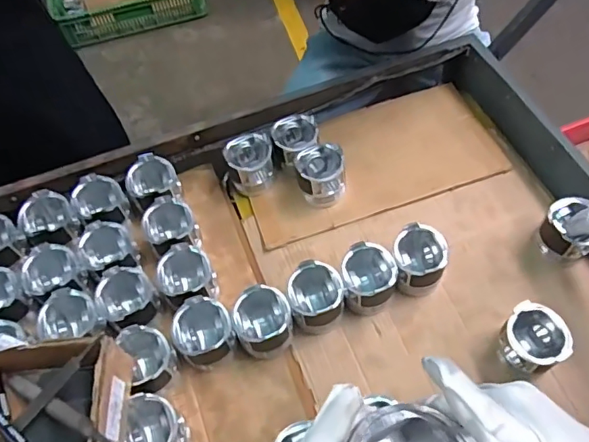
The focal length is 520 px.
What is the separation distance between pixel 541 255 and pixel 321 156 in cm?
40.1

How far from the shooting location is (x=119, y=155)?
88.4cm

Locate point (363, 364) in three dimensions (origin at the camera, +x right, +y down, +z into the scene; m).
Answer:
(0.104, 0.214, 0.766)

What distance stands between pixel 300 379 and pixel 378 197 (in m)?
0.341

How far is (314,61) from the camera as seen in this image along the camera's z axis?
117.4 cm

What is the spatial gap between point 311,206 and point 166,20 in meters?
1.628

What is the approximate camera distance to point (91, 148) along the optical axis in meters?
0.977

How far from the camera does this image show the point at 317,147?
895 millimetres

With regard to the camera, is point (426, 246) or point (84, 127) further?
point (84, 127)

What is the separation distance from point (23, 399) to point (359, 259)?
0.489 meters

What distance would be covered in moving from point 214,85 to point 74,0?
73.8cm

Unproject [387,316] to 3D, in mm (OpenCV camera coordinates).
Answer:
(145, 149, 794)

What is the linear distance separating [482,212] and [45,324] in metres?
0.712

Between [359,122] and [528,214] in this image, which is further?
[359,122]

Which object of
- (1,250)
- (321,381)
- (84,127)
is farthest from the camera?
(84,127)

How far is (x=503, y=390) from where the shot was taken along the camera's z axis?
0.282 metres

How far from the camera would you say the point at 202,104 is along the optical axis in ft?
6.656

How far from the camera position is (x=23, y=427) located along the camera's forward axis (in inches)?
24.40

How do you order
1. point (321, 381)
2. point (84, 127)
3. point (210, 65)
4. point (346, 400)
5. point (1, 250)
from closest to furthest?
point (346, 400) → point (321, 381) → point (1, 250) → point (84, 127) → point (210, 65)

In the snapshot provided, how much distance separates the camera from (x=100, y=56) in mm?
2116

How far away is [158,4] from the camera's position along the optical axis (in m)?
2.159

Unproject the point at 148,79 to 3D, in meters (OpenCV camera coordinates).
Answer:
(-0.559, -0.546, 2.016)

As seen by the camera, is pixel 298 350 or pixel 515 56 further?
pixel 515 56
